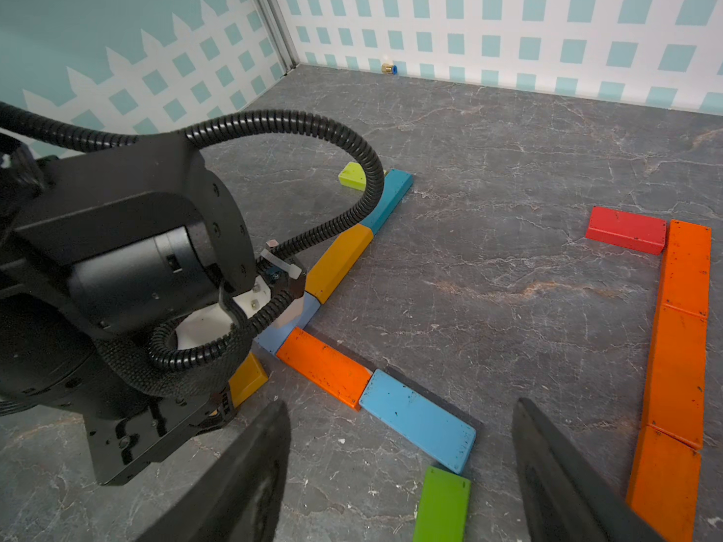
How far to the side of the end effector does the sky-blue block at [270, 344] lie (inches)?
Answer:
Maybe 4.8 inches to the left.
How far to the side of the end effector does the sky blue bar at [391, 401] lie (inches)?
Answer:
Maybe 0.4 inches to the left.
Quick one: depth of the sky-blue block at [270, 344] (inches)?
Answer:
The depth is 11.9 inches.
find the forward offset of the sky blue bar at [391, 401] from the fingertips along the tool axis
In inches, please.
Answer:
Roughly 4.4 inches.
